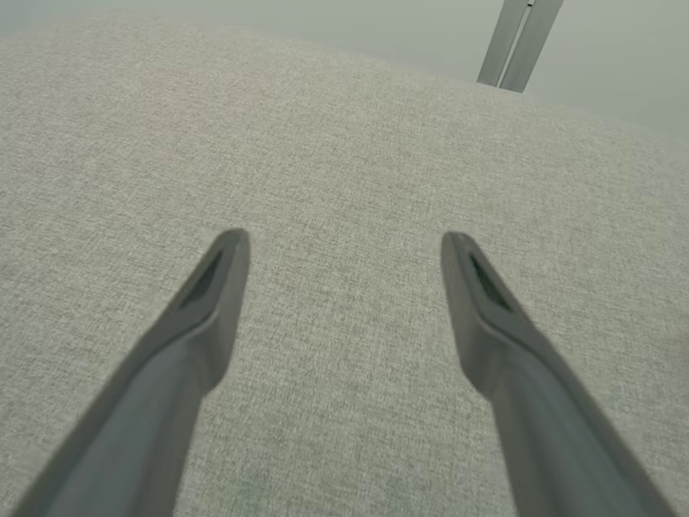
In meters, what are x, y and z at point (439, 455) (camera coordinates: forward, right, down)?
(0.176, 0.034, 0.069)

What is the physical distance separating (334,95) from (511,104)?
0.151m

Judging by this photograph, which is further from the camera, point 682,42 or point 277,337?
point 682,42

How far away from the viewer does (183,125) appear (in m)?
0.284

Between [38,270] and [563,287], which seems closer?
[38,270]

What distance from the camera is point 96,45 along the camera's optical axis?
14.01 inches

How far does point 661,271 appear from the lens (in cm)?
25.3

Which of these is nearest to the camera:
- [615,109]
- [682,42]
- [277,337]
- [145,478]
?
[145,478]

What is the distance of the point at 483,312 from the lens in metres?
0.083

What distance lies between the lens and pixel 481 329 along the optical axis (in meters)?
0.081

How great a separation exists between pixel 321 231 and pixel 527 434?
0.580 feet

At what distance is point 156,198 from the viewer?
9.38 inches

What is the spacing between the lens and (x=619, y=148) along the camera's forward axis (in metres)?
0.355

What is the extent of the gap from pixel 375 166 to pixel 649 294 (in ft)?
0.511

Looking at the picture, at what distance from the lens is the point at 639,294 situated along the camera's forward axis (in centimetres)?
23.9

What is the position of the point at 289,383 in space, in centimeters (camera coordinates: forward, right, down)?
(18.5, -2.1, 4.7)

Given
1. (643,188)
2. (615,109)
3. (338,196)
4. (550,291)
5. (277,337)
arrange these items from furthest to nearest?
1. (615,109)
2. (643,188)
3. (338,196)
4. (550,291)
5. (277,337)

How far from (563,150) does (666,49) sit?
0.486 metres

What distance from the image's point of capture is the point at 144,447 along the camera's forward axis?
6.4cm

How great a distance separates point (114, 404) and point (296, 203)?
0.623 ft

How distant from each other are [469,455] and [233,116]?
23.3cm

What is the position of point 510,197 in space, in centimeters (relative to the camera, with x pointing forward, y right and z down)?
(27.9, 9.6, -3.6)
